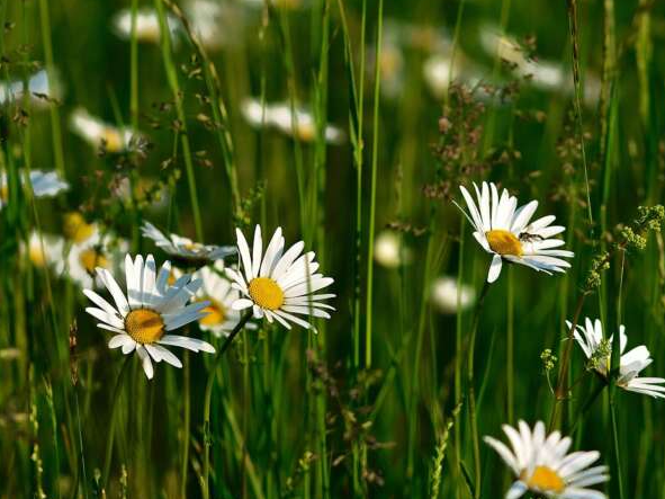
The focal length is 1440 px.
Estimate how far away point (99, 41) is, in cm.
82.1
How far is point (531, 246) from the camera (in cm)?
40.1
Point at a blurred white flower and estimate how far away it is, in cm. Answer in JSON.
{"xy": [287, 121], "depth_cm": 62.7}
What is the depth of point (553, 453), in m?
0.347
